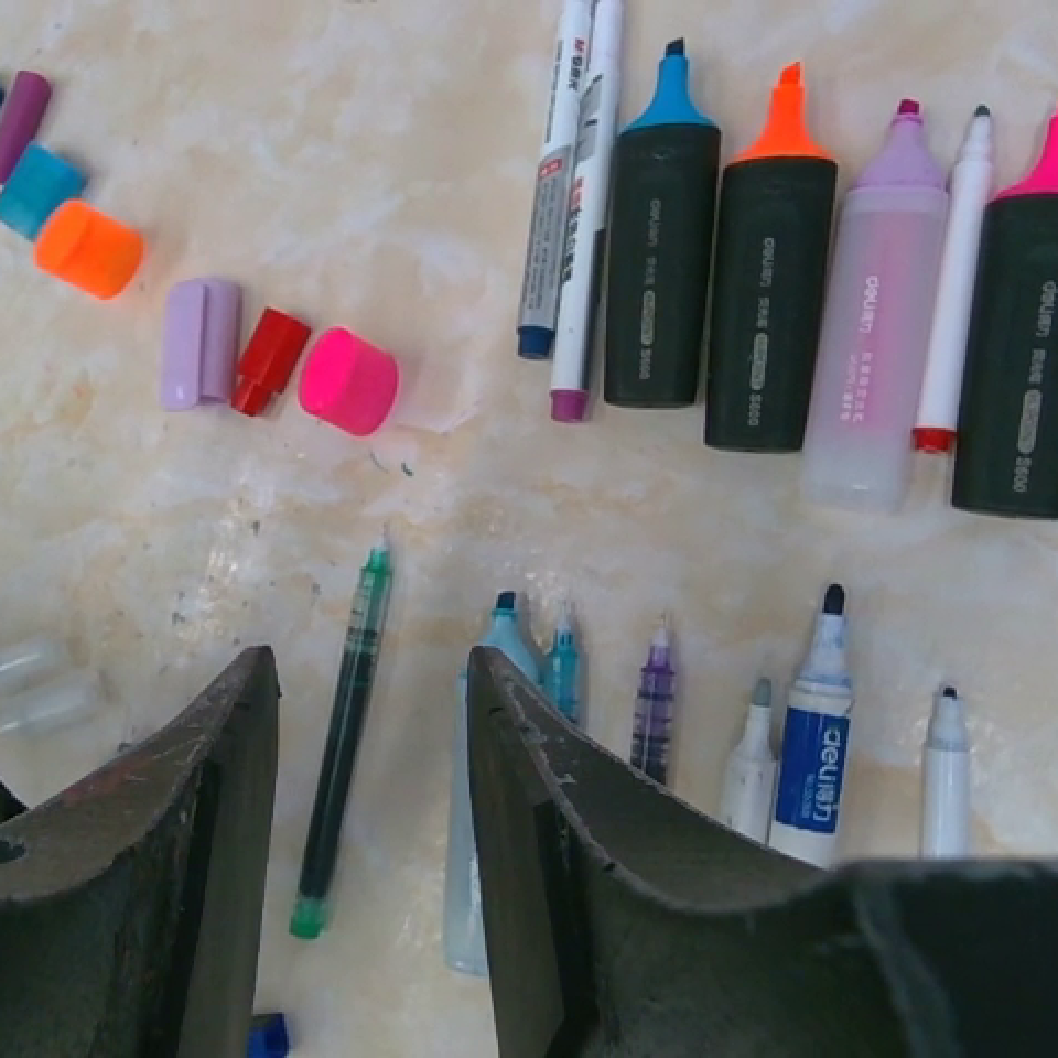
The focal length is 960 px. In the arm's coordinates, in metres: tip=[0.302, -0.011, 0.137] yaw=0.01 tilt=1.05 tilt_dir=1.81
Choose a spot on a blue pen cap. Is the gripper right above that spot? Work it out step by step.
Blue pen cap: pixel (45, 181)
Where the gripper would land: (552, 667)
Error right in the picture ≈ -0.174 m
Error up in the picture ≈ 0.171 m
Picture right, in the arm's axes = (cos(yaw), sin(yaw)) = (cos(0.01), sin(0.01)) = (1.000, 0.010)
Picture up, in the arm's axes = (-sin(yaw), cos(yaw)) = (-0.010, 1.000)
Move = error right × picture right + error up × picture up = -0.174 × (1.000, 0.010) + 0.171 × (-0.010, 1.000) = (-0.176, 0.169) m
Goal = tip + move = (0.302, -0.011) + (-0.176, 0.169) = (0.126, 0.158) m
Length of the move = √((-0.176)² + 0.169²) = 0.244 m
Lined up (within 0.02 m)? 0.244 ≥ 0.02, so no
